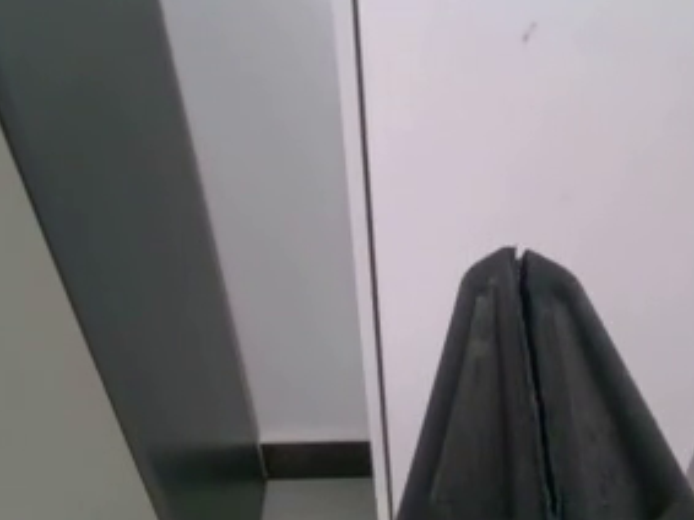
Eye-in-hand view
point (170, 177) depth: 27.4 in
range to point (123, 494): 25.4 in
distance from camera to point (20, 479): 25.1 in
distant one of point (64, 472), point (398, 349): point (64, 472)
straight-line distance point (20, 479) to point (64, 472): 1.5 in
